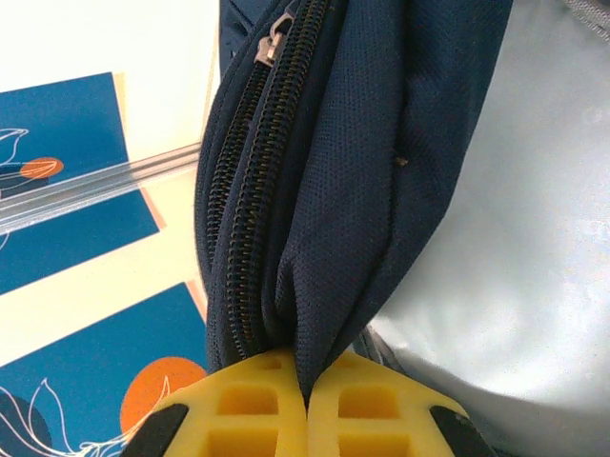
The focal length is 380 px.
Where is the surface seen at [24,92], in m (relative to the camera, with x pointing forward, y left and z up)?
(0.456, 0.343, 0.167)

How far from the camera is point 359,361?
8.0cm

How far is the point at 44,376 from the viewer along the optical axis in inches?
23.37

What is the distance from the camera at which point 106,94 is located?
0.526 metres

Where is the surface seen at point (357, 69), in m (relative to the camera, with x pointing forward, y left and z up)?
(0.073, -0.011, 0.031)

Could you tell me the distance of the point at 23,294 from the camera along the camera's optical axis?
2.036 feet

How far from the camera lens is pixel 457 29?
0.069 m

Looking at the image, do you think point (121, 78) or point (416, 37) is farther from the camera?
point (121, 78)

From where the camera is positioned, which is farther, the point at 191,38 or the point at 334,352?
the point at 191,38

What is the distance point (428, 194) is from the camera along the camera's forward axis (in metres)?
0.072

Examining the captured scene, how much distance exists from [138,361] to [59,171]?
35.2cm

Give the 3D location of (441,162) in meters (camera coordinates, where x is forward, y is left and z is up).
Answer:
(0.071, -0.027, 0.013)

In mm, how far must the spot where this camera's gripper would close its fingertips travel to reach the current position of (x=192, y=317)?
646

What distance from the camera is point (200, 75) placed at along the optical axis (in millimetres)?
587

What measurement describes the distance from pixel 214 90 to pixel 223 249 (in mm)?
588

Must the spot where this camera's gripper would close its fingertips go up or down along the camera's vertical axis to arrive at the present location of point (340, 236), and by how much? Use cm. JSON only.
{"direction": "up", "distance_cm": 3.2}

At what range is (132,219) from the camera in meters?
0.716

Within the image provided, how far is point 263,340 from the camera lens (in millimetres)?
81

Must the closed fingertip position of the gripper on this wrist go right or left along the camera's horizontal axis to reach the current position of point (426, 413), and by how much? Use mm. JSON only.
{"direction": "right", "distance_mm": 19}

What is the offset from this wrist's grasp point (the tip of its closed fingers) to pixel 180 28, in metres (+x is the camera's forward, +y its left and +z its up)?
(0.389, 0.161, 0.295)

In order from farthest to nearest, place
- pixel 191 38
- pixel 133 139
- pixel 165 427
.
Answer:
pixel 133 139, pixel 191 38, pixel 165 427

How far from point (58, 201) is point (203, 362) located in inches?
15.34

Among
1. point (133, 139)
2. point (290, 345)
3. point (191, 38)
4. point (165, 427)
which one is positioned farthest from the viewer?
point (133, 139)

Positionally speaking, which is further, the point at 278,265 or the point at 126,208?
the point at 126,208

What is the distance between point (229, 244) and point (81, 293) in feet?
2.264

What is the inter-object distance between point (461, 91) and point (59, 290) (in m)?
0.737

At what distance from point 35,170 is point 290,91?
0.681 metres
